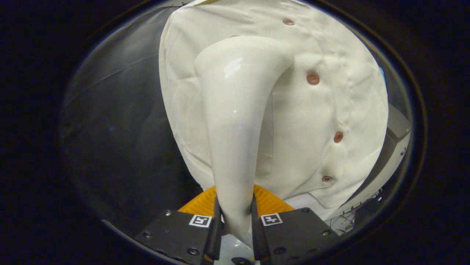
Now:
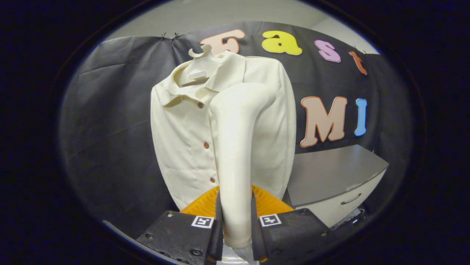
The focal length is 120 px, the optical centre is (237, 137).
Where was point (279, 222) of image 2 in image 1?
on the gripper
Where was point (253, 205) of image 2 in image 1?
on the gripper
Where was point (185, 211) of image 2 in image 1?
on the gripper
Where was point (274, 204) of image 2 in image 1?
on the gripper
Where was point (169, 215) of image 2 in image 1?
on the gripper
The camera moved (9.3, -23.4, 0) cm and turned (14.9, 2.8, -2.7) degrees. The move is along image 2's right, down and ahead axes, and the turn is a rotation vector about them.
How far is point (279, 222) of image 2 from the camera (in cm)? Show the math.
In image 1: it moves with the camera, so can't triangulate
Depth ≈ 5.6 cm
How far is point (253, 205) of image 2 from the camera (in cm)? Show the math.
In image 1: it moves with the camera, so can't triangulate
Depth ≈ 8.8 cm
